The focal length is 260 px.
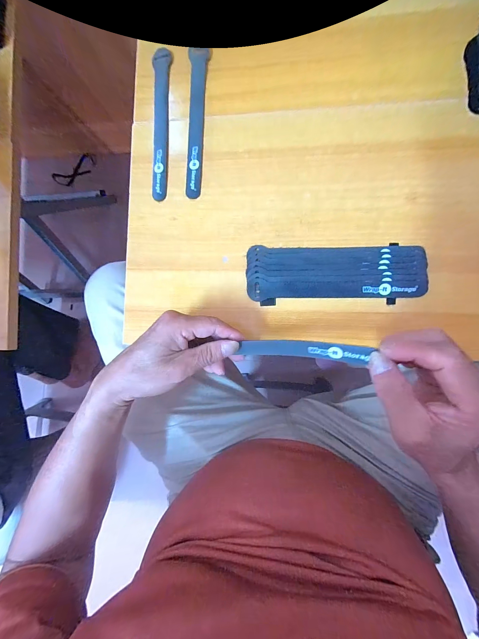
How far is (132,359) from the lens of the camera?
0.240 meters

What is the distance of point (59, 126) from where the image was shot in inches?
33.21

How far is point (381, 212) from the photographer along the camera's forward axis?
30.4 centimetres

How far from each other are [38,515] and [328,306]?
15.01 inches

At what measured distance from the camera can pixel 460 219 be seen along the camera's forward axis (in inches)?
11.53

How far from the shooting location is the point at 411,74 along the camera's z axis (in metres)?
0.306

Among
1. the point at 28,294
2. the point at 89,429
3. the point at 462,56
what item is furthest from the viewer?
the point at 28,294

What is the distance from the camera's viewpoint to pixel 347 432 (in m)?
0.388

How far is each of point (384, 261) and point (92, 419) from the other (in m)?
0.354

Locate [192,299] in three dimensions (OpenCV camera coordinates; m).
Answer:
(-0.061, -0.026, 0.333)

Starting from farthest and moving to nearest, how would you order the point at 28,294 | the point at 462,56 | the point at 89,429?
1. the point at 28,294
2. the point at 462,56
3. the point at 89,429

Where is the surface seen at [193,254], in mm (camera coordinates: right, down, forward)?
(-60, -85, 334)

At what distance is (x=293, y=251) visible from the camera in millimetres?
316

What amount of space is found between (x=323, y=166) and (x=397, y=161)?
0.276ft

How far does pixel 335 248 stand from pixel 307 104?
185 millimetres

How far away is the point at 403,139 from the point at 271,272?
217mm

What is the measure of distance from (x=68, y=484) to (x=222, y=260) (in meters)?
0.294

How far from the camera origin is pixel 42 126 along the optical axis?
0.826 m

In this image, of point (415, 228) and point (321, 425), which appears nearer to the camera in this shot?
point (415, 228)

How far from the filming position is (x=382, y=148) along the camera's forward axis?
0.304 meters

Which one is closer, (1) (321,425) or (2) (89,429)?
(2) (89,429)

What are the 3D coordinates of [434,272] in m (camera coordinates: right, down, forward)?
(0.221, -0.053, 0.291)

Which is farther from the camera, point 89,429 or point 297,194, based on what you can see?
point 297,194
